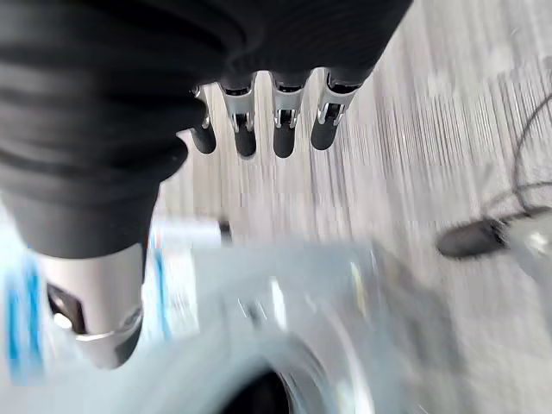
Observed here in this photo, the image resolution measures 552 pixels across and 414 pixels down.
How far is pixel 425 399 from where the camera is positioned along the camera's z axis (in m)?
0.541

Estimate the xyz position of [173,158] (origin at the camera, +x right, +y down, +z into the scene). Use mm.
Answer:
(-25, -17, 75)

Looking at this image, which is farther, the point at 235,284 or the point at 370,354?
the point at 370,354

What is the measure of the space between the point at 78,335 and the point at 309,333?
1.214 feet

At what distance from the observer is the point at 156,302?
26.8 centimetres

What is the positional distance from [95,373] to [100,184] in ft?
0.774

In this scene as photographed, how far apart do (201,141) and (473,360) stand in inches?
24.20

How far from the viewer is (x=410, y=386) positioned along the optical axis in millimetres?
559

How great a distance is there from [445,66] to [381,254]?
404 millimetres

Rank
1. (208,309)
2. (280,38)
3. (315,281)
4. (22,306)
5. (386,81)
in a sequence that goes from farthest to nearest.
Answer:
(386,81), (315,281), (208,309), (22,306), (280,38)

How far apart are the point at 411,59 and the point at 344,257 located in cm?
45.7

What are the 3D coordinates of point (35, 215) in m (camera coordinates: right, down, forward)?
(-0.054, -0.001, 0.064)

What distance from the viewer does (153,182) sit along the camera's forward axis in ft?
0.244

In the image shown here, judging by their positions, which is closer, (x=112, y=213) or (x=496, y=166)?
(x=112, y=213)

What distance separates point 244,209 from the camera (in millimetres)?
910

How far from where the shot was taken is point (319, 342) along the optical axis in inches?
17.02

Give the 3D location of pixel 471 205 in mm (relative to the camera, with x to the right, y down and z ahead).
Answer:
(391, -27, 514)

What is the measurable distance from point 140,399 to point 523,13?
2.671ft

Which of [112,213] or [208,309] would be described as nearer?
[112,213]

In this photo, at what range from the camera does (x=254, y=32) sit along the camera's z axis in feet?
0.202

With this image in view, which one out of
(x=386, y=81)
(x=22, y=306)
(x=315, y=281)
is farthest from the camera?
(x=386, y=81)

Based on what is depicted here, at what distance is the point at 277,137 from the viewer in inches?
6.87

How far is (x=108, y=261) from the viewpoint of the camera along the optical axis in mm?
78
